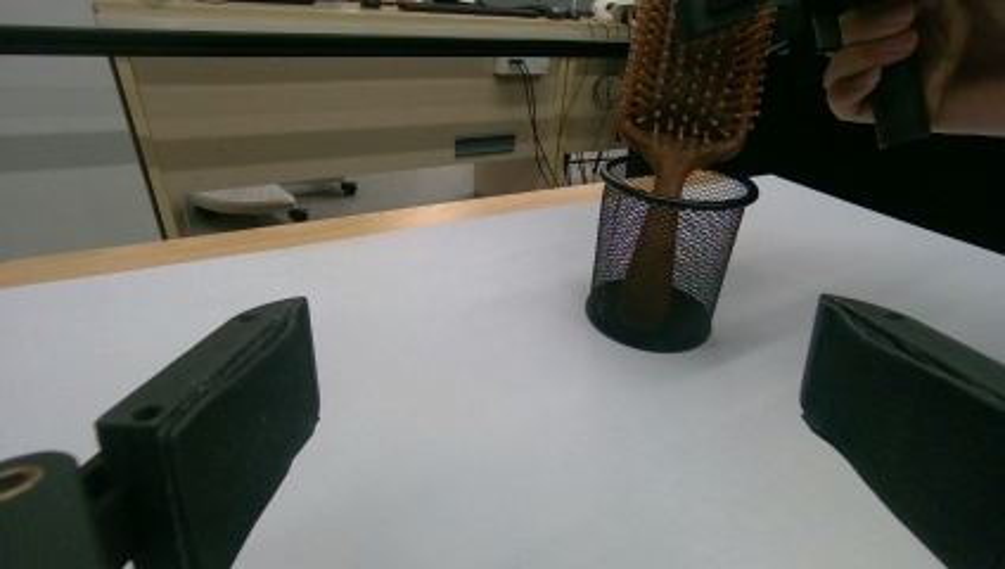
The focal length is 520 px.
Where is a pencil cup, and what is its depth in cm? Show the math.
Location: (664, 235)
Edges: (598, 246), (727, 269)
Size in pixels = sqrt((727 - 598)**2 + (269 - 246)**2) = 131 px
Physical size ~ 7.4 cm
Distance = focal length * physical size / size in pixels = 520 * 7.4 / 131 = 29.4 cm
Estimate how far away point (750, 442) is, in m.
0.252
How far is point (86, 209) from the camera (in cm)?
114.1
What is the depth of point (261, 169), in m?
1.329
